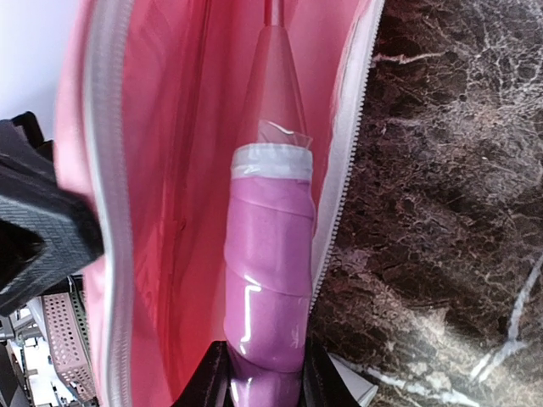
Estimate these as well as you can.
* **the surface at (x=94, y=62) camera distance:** 2 inches
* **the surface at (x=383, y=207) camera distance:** 5 inches
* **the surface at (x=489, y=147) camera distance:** 4 inches
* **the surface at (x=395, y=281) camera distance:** 5 inches
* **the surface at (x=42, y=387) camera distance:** 83 inches
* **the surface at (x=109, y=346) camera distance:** 3 inches
